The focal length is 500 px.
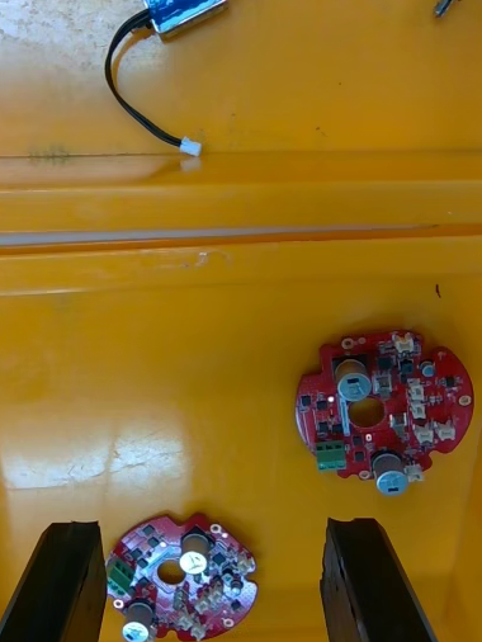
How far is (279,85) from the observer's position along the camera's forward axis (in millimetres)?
210

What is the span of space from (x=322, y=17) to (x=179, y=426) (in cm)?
20.8

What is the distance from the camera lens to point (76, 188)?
0.16m

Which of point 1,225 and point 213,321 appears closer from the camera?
point 1,225

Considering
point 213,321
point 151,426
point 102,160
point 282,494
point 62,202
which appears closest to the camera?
point 62,202

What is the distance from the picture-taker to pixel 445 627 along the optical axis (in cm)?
34.6

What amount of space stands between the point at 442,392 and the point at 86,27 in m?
0.24

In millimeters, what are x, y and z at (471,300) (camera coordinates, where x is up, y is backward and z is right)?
(11, -259, 117)

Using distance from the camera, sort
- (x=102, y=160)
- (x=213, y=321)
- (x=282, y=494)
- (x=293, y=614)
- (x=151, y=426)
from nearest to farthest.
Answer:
(x=102, y=160)
(x=213, y=321)
(x=151, y=426)
(x=282, y=494)
(x=293, y=614)

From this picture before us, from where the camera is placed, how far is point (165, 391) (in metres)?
0.26

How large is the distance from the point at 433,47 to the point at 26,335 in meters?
0.23

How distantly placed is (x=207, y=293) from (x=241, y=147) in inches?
2.77

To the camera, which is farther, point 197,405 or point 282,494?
point 282,494

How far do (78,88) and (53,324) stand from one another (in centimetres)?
11.0

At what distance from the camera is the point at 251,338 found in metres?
0.26

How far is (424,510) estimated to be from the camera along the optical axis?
0.31 m

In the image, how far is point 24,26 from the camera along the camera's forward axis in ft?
0.63

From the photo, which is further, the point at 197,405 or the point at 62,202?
the point at 197,405

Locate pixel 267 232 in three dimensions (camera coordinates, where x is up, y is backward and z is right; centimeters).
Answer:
(3.1, -17.2, 0.9)

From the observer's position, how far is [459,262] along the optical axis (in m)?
0.18

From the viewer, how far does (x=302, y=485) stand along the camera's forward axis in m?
0.30

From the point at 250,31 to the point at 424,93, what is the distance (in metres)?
0.08

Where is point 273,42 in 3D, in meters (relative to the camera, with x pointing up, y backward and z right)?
(0.116, -0.203, 0.014)
